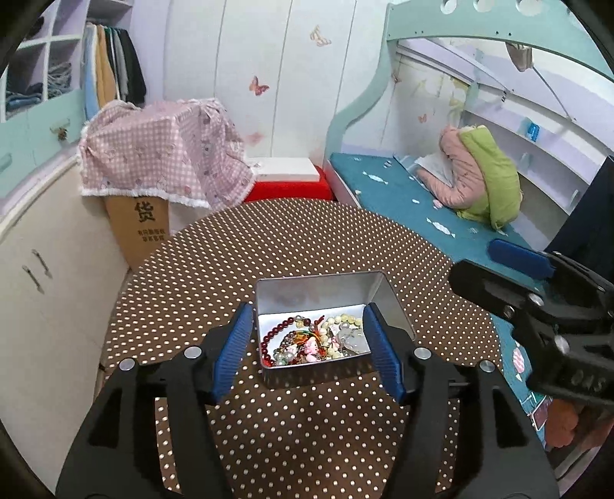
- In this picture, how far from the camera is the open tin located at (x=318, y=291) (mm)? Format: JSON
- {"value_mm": 260}
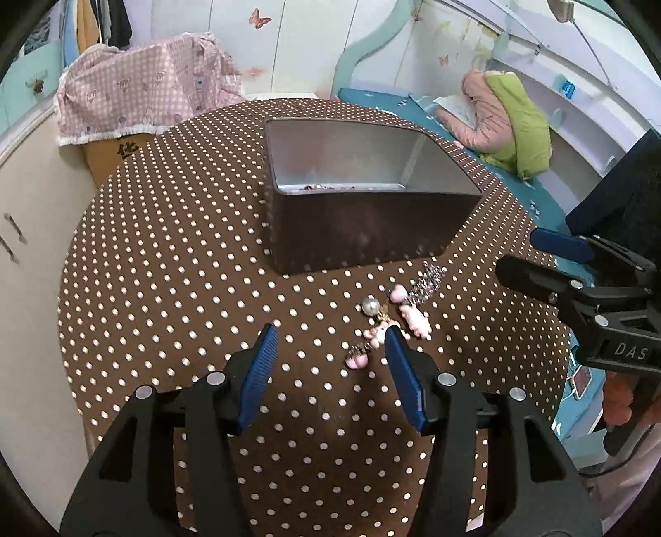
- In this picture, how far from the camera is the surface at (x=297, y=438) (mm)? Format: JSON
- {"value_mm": 110}
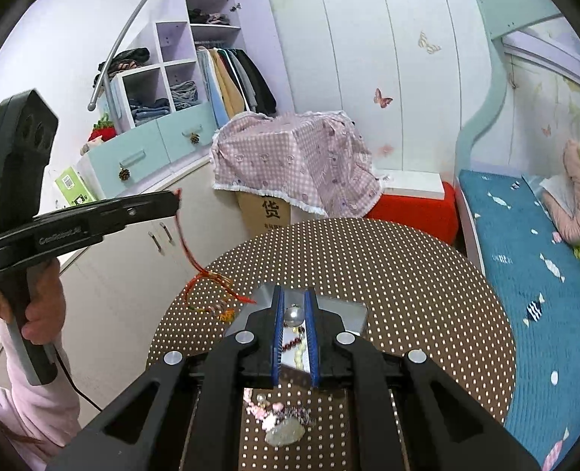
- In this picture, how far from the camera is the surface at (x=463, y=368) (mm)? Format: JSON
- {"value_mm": 190}
